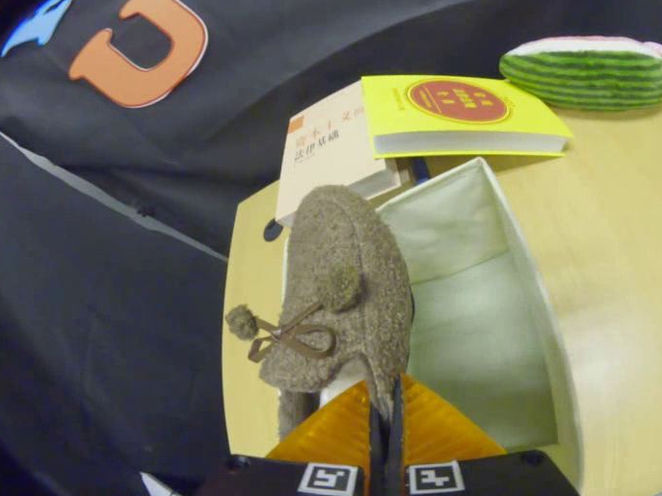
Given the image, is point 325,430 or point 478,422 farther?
point 478,422

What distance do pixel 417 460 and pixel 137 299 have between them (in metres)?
0.904

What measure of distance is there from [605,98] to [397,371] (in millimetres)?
474

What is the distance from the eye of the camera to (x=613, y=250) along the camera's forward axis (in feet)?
0.760

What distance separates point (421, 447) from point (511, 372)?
0.239 metres

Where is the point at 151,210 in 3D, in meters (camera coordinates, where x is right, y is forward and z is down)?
(-0.566, 0.842, -0.133)

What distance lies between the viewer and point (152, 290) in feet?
2.613

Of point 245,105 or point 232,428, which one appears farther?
point 245,105

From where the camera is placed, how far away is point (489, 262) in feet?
1.022

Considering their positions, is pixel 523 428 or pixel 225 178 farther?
pixel 225 178

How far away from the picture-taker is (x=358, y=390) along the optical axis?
0.405 feet

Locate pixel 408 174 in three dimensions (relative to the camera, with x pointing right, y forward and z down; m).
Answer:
(0.093, 0.365, -0.104)

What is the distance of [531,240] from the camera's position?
30.0 centimetres

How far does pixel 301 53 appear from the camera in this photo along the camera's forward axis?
0.481 meters

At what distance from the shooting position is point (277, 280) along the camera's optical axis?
0.529 m

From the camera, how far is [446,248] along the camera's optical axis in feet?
0.954

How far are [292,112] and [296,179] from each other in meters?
0.299

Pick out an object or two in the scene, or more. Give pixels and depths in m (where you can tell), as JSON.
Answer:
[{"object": "open white storage box", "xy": [528, 288]}, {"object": "watermelon-slice plush", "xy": [590, 74], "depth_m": 0.228}, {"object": "wooden table", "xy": [644, 366]}, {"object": "fuzzy brown shoe", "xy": [334, 288], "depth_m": 0.140}]
